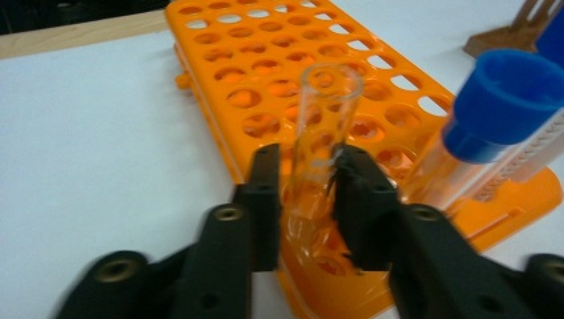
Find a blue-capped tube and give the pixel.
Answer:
(506, 105)

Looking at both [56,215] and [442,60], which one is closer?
[56,215]

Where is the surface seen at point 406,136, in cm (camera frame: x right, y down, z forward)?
(6.0, -1.1, 13.6)

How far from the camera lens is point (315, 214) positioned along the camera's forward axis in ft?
0.296

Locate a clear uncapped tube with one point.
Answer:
(322, 125)

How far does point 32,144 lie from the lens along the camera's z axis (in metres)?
0.191

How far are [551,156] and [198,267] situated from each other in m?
0.130

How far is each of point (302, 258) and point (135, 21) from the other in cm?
36.2

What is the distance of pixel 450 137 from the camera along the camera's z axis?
64mm

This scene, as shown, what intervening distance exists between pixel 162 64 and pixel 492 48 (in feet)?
0.965

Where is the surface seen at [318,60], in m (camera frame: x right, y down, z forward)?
(0.023, -0.060, 0.176)

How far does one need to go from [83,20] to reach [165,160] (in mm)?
1868

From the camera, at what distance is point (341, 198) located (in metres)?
0.085

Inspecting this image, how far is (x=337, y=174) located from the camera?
0.290 ft

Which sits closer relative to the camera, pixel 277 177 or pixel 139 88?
pixel 277 177

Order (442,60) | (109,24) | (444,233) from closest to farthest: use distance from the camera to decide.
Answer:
(444,233)
(442,60)
(109,24)

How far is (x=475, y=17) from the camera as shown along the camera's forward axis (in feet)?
1.075

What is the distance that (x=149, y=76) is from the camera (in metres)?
0.241

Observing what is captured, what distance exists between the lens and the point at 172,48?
0.881 ft
